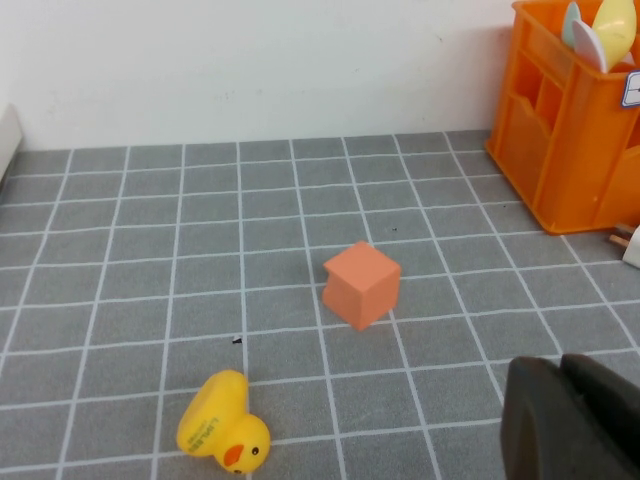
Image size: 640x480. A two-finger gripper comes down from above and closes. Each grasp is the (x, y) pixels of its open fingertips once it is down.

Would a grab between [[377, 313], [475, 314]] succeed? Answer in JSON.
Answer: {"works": false, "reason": "finger_hits_object"}

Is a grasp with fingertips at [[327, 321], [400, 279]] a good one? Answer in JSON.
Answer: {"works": true}

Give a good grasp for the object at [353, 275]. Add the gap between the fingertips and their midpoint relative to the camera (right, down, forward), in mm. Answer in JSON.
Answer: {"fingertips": [[297, 303], [422, 289]], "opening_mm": 87, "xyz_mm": [30, 33, 411]}

